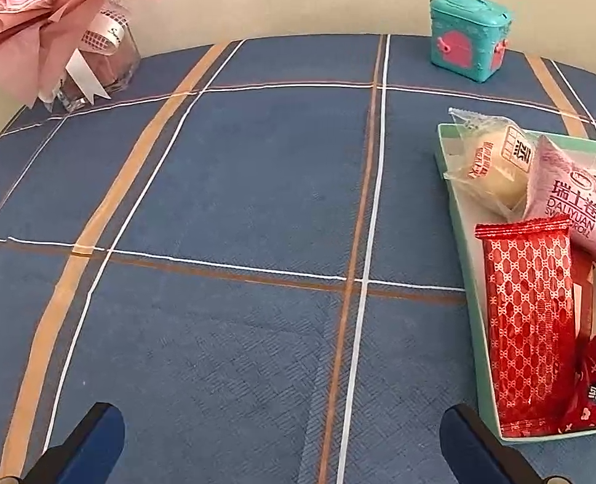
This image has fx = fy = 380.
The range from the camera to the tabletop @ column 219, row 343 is 0.222 m.
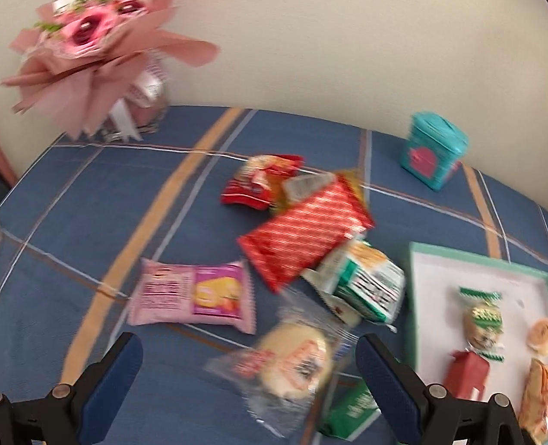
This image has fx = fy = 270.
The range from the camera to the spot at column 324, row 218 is 0.241 m.
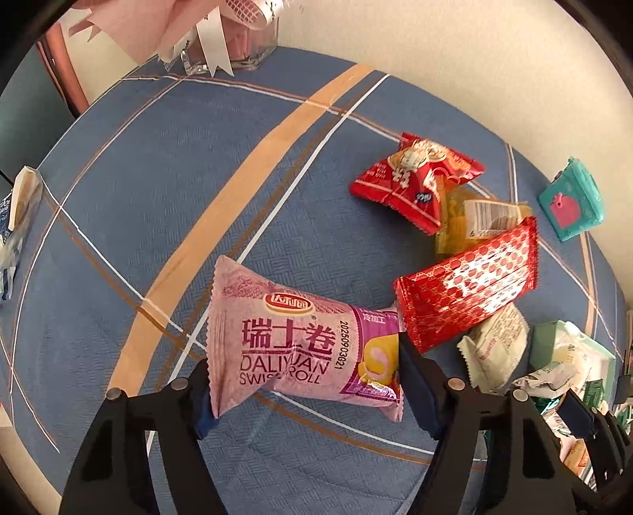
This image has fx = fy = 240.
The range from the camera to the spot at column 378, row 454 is 0.117 m.
